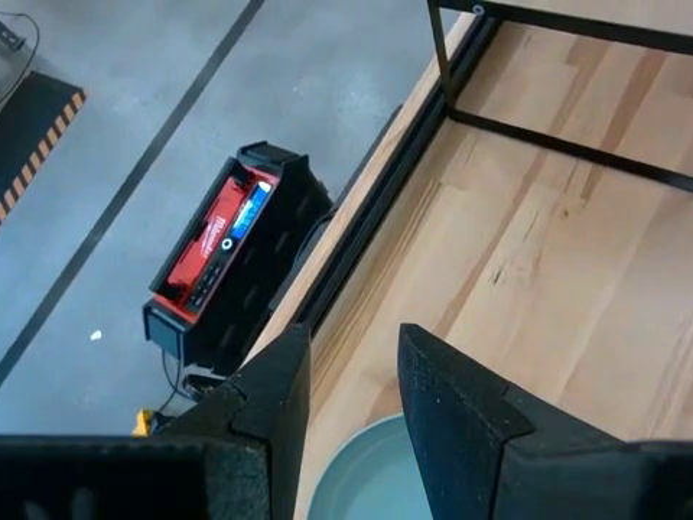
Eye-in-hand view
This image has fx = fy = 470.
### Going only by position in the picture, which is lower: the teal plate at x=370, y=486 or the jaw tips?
the teal plate at x=370, y=486

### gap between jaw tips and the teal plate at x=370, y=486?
0.28 meters

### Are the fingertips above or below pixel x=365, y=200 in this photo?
below

